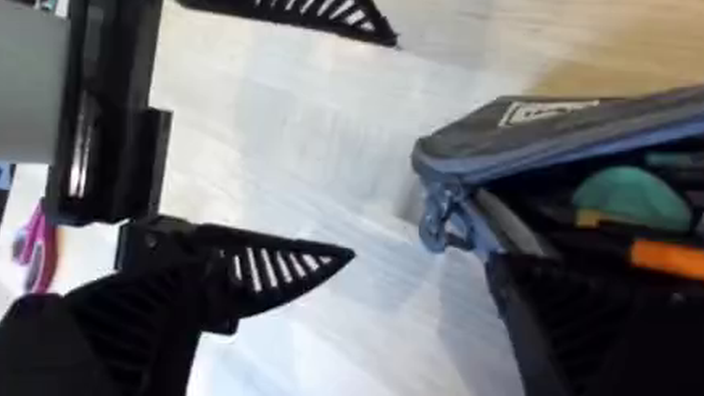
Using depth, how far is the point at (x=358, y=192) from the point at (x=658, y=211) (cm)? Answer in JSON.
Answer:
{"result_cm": 19}
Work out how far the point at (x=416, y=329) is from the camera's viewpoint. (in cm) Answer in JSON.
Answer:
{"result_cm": 33}
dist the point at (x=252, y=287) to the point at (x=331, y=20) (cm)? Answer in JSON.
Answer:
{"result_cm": 13}
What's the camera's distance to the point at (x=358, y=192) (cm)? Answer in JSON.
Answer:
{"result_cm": 36}
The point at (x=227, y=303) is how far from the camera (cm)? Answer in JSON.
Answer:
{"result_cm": 26}
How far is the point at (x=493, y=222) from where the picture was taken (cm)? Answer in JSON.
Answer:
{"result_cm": 22}
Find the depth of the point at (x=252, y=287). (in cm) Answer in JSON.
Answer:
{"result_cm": 27}
